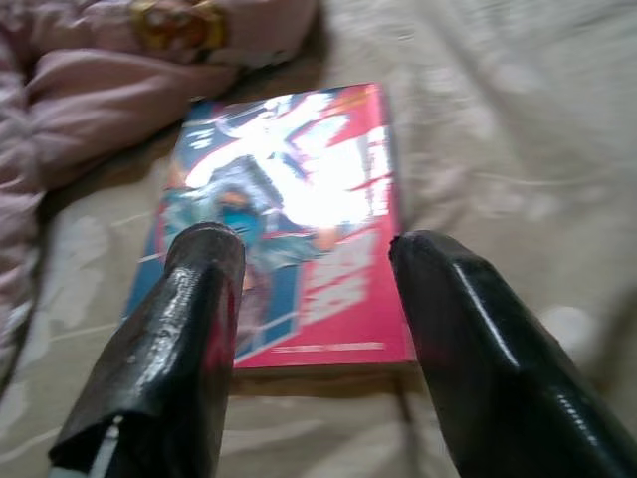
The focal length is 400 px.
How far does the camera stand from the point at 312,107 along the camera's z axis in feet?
0.950

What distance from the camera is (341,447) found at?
0.164m

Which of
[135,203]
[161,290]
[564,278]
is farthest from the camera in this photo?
[135,203]

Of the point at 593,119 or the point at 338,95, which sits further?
the point at 338,95

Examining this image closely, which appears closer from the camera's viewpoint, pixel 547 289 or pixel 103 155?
pixel 547 289

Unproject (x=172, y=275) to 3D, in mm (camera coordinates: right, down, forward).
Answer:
(-25, 7, 70)

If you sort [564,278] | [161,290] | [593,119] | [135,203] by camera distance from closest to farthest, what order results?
[161,290]
[564,278]
[593,119]
[135,203]

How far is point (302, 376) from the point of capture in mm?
185

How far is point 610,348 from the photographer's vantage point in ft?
0.501

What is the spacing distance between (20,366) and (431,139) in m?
0.277

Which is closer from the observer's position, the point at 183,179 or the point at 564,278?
the point at 564,278

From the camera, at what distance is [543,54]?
10.71 inches

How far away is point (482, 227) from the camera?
0.665 ft

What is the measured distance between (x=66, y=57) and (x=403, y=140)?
0.896 feet

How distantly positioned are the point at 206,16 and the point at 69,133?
13.7 cm

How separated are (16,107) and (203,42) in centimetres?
14.4

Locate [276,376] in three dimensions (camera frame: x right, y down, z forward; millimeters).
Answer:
(-17, 67, 188)

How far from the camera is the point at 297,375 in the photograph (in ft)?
0.611

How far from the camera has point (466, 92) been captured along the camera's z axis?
0.266 m

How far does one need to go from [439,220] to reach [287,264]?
0.086 metres

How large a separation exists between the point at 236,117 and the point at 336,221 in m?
0.135

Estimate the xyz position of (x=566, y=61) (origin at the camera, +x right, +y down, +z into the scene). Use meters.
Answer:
(0.172, -0.118, 0.263)

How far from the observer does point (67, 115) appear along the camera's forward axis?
301 mm
